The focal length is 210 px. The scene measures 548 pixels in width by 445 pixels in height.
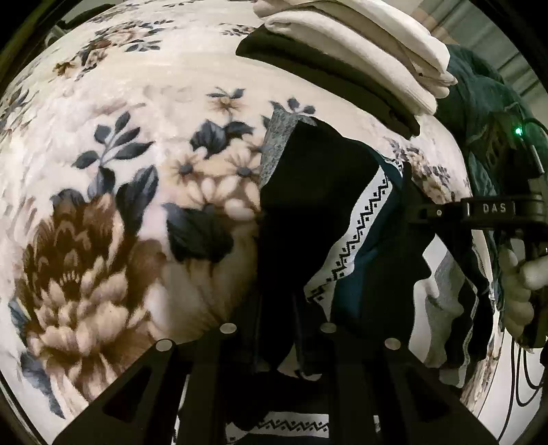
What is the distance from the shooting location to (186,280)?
120 mm

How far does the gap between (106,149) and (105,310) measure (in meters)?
0.121

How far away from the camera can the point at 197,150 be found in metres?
0.145

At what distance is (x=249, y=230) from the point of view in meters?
0.143

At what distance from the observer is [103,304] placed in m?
0.095

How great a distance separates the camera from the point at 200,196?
0.138 meters

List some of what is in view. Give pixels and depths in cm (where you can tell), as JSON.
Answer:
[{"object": "floral blanket", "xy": [120, 171], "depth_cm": 11.9}, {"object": "white zigzag band", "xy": [346, 240]}]

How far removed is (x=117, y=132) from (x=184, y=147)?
0.219ft

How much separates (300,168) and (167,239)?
0.096 meters

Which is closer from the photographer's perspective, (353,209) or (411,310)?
(353,209)

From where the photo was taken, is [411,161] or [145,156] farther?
[411,161]

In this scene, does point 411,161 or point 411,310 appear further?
point 411,161

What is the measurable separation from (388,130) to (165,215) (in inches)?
11.61

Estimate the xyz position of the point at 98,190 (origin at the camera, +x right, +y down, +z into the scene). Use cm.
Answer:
(-13.0, -3.1, 11.0)

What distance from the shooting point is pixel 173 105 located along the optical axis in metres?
0.145

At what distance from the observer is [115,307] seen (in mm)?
98

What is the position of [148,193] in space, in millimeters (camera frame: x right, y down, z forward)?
(-89, -27, 124)

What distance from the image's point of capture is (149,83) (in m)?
0.140
